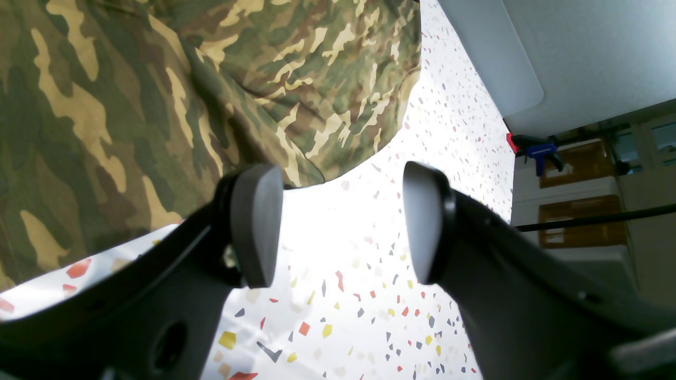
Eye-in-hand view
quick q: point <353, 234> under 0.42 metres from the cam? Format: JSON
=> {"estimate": true}
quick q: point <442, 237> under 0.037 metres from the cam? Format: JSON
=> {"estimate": false}
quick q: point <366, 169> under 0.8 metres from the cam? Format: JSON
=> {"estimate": true}
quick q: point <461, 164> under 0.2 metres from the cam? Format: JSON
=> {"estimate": false}
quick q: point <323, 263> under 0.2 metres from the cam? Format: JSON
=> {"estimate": false}
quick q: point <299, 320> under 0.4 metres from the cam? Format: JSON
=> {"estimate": true}
